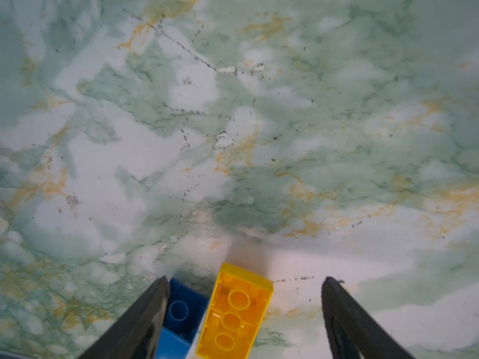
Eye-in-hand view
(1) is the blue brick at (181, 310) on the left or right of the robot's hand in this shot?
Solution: Left.
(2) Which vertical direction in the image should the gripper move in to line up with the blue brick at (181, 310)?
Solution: Down.
